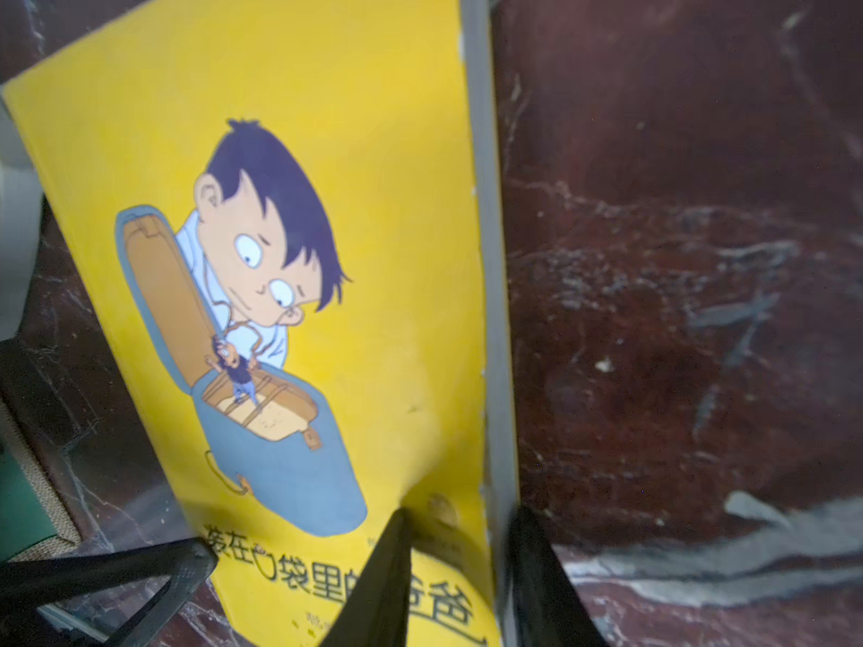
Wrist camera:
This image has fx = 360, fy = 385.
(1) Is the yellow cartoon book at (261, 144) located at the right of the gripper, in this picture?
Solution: No.
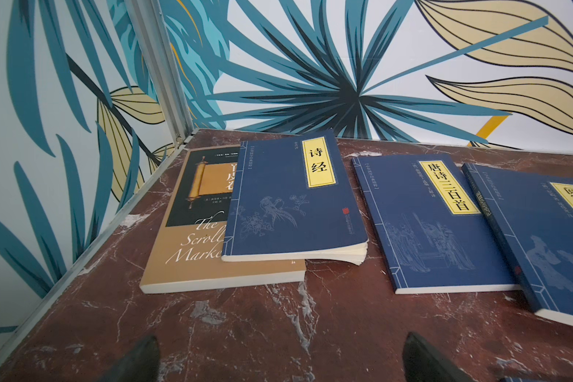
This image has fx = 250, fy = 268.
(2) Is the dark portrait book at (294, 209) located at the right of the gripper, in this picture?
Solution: Yes.
